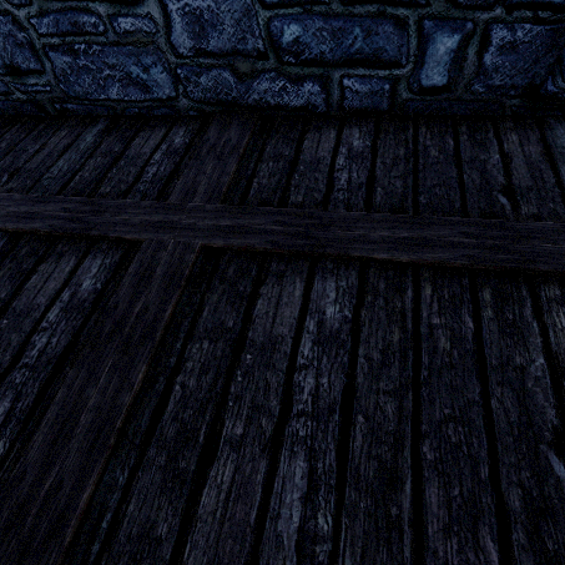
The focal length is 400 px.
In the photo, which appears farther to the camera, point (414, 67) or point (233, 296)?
point (414, 67)

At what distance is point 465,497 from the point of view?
1195 millimetres

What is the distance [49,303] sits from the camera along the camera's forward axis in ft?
6.01

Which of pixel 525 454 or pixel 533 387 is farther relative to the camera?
pixel 533 387

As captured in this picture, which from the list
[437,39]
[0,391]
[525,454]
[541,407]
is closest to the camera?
[525,454]

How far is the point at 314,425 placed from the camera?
1.36m

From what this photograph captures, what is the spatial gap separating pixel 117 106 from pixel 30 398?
2.41 meters

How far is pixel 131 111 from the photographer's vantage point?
3.09m

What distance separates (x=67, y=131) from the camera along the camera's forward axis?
9.87 ft

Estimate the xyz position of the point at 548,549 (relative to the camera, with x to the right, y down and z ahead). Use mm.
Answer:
(731, 743, 1099)

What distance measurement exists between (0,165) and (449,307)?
3.00 meters

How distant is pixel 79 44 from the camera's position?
280cm

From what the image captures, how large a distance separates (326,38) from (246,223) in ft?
4.27

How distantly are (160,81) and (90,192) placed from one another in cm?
100

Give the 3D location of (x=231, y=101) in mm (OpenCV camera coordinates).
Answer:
(-375, -1239, 2921)

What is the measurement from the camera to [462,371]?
4.90 ft

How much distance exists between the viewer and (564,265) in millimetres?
1787

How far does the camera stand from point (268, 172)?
8.05 ft

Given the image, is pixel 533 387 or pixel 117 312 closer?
pixel 533 387

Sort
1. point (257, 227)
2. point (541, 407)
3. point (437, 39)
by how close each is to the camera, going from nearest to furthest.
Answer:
point (541, 407) < point (257, 227) < point (437, 39)

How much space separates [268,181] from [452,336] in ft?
4.40

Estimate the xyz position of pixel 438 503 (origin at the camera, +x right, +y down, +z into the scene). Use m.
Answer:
(0.47, 0.67, 1.18)

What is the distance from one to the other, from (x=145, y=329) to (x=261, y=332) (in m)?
0.50
